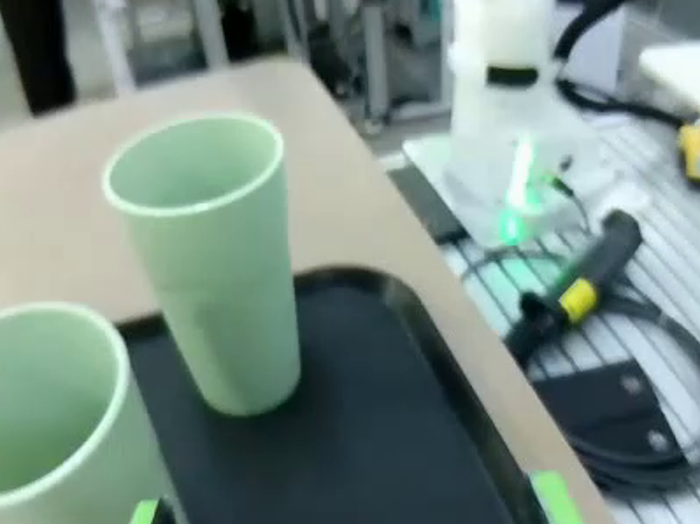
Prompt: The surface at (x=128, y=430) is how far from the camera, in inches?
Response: 7.6

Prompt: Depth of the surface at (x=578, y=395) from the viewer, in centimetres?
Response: 52.4

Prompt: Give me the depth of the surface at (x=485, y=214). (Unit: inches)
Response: 28.7

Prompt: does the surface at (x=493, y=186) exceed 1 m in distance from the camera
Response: no

